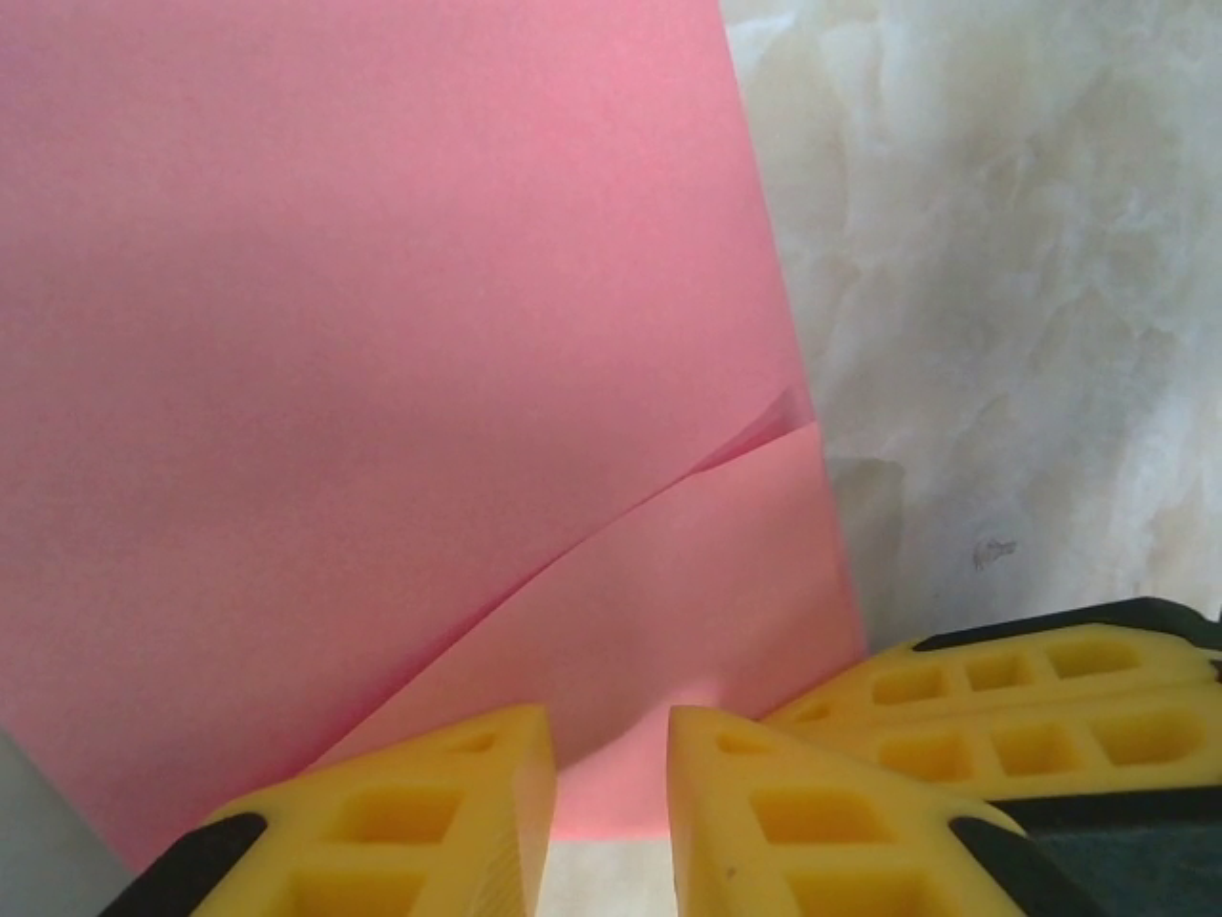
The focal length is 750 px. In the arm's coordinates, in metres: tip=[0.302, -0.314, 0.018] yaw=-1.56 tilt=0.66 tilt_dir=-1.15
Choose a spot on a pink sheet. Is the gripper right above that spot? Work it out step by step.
Pink sheet: at (388, 287)
Where the gripper would land: (588, 726)
Gap right in the image ~ -0.022 m
Gap up in the image ~ 0.054 m
Image right, in the arm's axes = (cos(yaw), sin(yaw)) = (cos(-1.56), sin(-1.56)) = (0.011, -1.000)
Image up, in the arm's axes = (-sin(yaw), cos(yaw)) = (1.000, 0.011)
Move = gap right * image right + gap up * image up = -0.022 * (0.011, -1.000) + 0.054 * (1.000, 0.011) = (0.054, 0.023) m
Target = tip + move = (0.302, -0.314) + (0.054, 0.023) = (0.356, -0.291) m
Distance to move = sqrt(0.054**2 + 0.023**2) = 0.059 m
Lined up (within 0.02 m)? 0.059 >= 0.02, so no
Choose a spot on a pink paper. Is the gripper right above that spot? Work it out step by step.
Pink paper: at (711, 597)
Where the gripper would land: (588, 726)
Gap right in the image ~ 0.020 m
Gap up in the image ~ 0.014 m
Image right, in the arm's axes = (cos(yaw), sin(yaw)) = (cos(-1.56), sin(-1.56)) = (0.011, -1.000)
Image up, in the arm's axes = (-sin(yaw), cos(yaw)) = (1.000, 0.011)
Move = gap right * image right + gap up * image up = 0.020 * (0.011, -1.000) + 0.014 * (1.000, 0.011) = (0.014, -0.020) m
Target = tip + move = (0.302, -0.314) + (0.014, -0.020) = (0.316, -0.334) m
Distance to move = sqrt(0.014**2 + (-0.020)**2) = 0.024 m
Lined up (within 0.02 m)? 0.024 >= 0.02, so no
